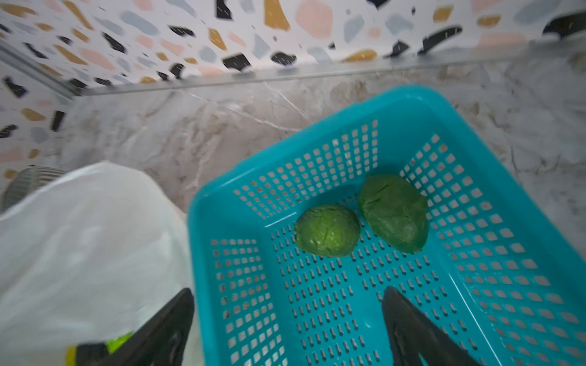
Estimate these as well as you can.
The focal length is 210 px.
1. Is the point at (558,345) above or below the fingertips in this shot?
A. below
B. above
A. below
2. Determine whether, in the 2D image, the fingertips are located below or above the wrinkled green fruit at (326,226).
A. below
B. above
A. below
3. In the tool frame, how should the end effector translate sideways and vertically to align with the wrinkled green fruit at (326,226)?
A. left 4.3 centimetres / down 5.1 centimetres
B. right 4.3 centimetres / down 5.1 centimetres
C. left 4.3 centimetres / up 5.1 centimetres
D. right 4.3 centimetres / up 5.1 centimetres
B. right 4.3 centimetres / down 5.1 centimetres
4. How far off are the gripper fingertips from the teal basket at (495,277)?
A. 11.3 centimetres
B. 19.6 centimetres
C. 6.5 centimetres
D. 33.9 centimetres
B. 19.6 centimetres
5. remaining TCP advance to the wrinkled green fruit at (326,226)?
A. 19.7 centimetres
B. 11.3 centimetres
B. 11.3 centimetres
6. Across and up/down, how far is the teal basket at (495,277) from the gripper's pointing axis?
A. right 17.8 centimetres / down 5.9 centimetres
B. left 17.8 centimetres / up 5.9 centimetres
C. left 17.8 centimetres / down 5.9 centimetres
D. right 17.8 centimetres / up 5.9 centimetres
A. right 17.8 centimetres / down 5.9 centimetres
